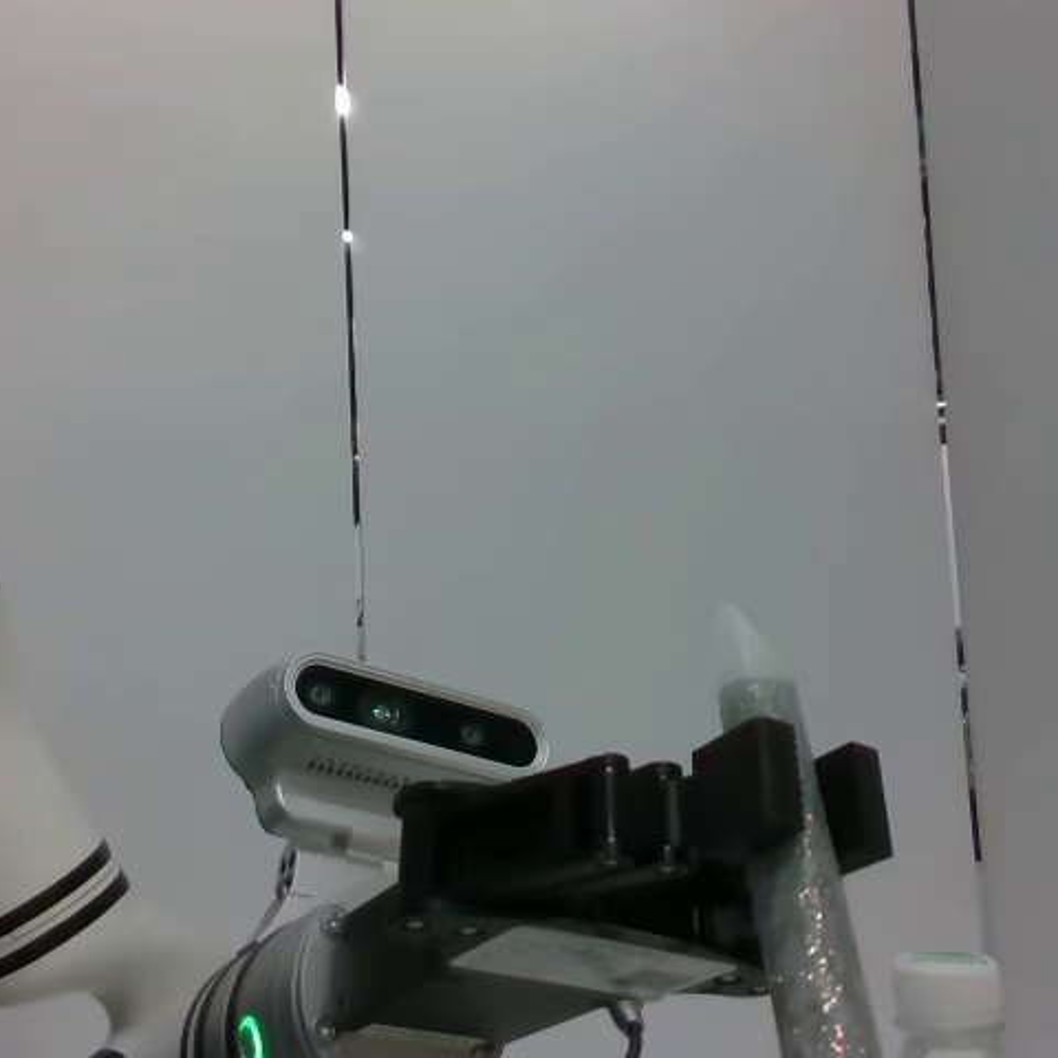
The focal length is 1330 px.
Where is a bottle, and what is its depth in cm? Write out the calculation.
Location: (944, 990)
Edge pixels: (895, 1005), (1001, 1005)
Span in the image = 1001 - 895 = 106 px
True span ~ 3.0 cm
Depth = focal length * true span / span in the image = 1330 * 3.0 / 106 = 37.6 cm
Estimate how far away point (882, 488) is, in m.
0.910
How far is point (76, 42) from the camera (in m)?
0.861
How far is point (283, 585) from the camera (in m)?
0.840
